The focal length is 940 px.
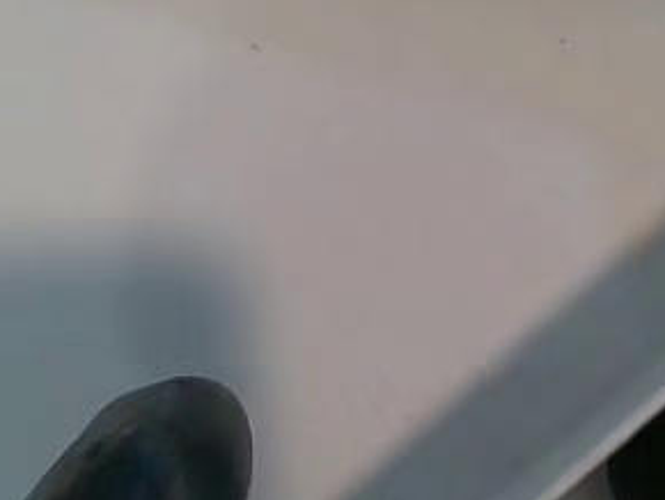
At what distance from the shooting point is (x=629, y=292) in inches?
4.45

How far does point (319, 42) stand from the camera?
14.3 cm

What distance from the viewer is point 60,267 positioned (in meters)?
0.142

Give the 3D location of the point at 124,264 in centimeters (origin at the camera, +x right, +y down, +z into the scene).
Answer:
(-3.0, 0.2, 13.8)

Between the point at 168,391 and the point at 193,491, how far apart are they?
0.013m

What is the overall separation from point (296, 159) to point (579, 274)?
0.142ft

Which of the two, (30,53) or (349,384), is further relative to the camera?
(30,53)

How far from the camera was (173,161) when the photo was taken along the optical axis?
0.142 meters

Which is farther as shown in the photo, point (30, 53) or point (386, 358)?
point (30, 53)

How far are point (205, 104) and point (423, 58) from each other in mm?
34

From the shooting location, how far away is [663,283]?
0.367 feet

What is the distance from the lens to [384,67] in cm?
13.7

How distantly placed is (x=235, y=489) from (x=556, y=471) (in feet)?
0.111

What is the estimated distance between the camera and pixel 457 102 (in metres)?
0.130

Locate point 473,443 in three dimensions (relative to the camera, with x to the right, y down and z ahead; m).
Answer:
(0.017, 0.023, 0.111)

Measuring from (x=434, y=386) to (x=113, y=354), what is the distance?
4.7cm

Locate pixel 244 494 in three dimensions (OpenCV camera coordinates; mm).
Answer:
(-9, 26, 98)

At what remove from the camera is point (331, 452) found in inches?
4.54

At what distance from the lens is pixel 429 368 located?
0.383ft

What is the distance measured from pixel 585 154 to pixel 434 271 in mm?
24
